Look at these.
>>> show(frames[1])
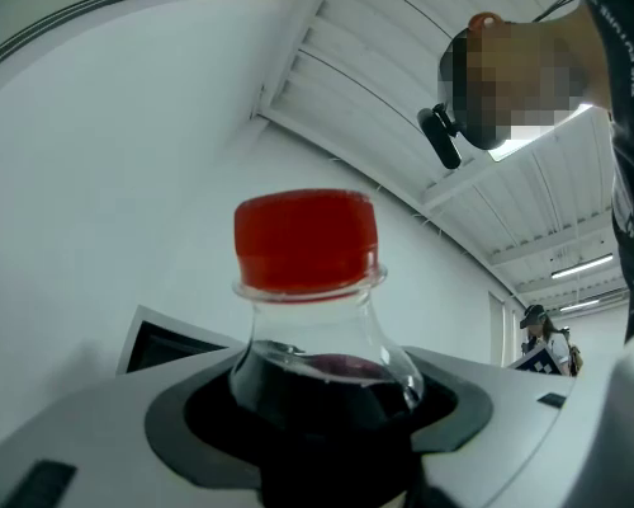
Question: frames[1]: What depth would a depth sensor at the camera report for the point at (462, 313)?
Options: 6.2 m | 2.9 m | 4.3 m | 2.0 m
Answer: 2.0 m

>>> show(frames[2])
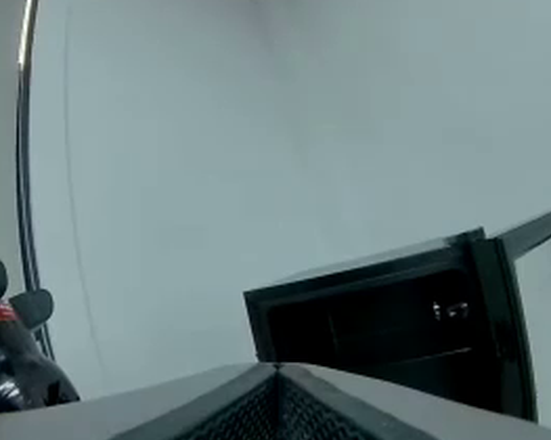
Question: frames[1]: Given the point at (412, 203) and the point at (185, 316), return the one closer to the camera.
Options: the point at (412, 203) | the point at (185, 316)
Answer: the point at (185, 316)

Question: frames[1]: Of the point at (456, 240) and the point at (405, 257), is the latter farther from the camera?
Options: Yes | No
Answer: No

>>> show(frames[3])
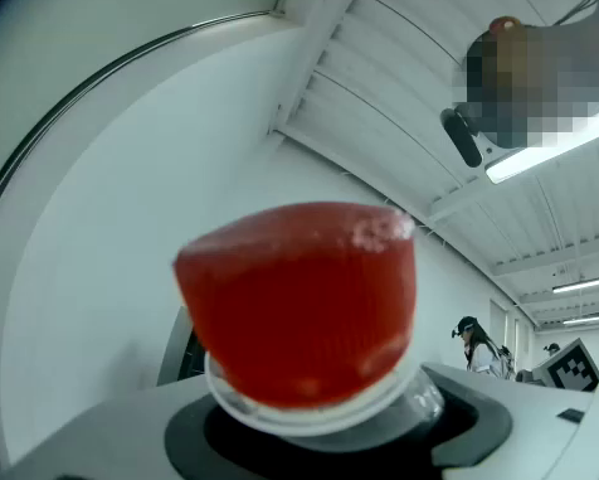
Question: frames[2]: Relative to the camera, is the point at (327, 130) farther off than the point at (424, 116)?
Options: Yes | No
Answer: Yes

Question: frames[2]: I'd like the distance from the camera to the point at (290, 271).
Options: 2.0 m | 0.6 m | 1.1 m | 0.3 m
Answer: 1.1 m

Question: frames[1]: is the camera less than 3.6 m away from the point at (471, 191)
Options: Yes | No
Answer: Yes

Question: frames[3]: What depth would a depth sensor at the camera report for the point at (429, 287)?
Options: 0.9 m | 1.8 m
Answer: 1.8 m

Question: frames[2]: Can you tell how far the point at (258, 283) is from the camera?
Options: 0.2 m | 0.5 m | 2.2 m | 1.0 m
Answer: 1.0 m

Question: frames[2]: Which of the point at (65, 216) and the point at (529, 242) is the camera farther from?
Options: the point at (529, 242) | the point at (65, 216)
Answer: the point at (65, 216)

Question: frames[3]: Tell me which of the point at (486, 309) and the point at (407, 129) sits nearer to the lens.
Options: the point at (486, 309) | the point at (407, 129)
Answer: the point at (407, 129)

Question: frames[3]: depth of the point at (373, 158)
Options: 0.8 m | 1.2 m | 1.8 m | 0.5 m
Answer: 1.8 m

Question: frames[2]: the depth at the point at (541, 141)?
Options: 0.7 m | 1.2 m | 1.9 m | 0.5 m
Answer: 0.7 m

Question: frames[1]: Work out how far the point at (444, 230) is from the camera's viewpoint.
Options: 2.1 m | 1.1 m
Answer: 2.1 m

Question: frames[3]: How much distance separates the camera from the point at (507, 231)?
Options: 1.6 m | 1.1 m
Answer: 1.6 m

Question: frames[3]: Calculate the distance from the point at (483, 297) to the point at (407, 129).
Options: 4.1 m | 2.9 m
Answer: 2.9 m

